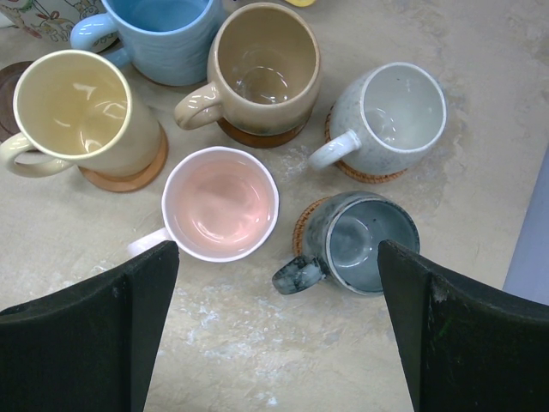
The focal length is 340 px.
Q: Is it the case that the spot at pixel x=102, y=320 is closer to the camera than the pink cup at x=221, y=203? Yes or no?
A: yes
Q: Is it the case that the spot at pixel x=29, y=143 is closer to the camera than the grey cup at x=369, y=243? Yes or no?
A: yes
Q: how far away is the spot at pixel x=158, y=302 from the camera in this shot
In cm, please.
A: 12.6 cm
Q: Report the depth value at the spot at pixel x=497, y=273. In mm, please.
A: 386 mm
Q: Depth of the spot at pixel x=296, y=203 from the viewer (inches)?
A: 14.2 in
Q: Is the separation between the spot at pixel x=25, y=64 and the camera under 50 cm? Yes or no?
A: yes
